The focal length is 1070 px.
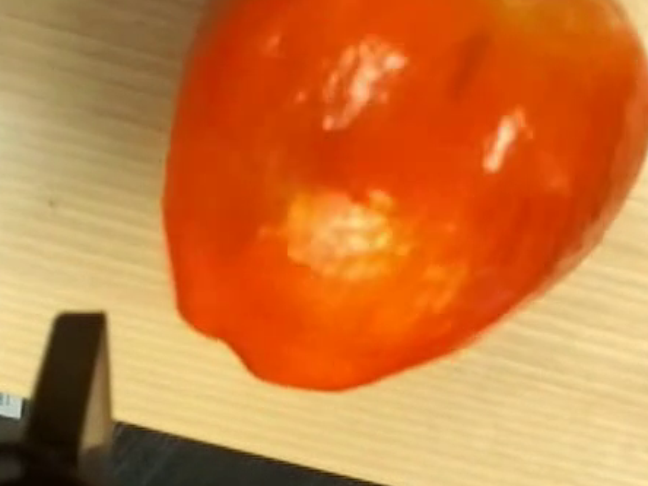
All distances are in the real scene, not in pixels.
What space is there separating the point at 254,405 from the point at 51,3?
0.359 feet

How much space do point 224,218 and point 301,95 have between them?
0.02 metres

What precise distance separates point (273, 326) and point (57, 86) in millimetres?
87

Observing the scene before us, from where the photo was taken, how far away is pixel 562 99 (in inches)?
6.35

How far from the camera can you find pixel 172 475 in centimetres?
143.7

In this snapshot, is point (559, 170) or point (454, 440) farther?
point (454, 440)

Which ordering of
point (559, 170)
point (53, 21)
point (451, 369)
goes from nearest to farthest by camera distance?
point (559, 170)
point (53, 21)
point (451, 369)

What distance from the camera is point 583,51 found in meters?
0.17

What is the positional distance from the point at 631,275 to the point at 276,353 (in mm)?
107

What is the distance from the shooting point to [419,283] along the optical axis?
0.16m

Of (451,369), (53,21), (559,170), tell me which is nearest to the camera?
(559,170)

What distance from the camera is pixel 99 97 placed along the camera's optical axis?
22.8 centimetres

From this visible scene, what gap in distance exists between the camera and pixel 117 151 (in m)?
0.23

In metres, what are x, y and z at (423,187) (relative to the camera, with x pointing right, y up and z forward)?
(0.014, 0.008, 0.158)

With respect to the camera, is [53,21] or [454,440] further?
[454,440]

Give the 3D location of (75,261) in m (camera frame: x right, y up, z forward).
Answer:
(-0.059, -0.004, 0.248)

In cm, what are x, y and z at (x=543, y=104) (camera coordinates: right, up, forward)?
(3.2, 2.0, 16.0)

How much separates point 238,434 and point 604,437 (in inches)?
3.63

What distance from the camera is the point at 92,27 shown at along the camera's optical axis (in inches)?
8.70

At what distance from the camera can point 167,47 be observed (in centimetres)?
22.3

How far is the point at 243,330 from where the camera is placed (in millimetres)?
176

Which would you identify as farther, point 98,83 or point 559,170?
point 98,83

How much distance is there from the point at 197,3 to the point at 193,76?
0.05 metres
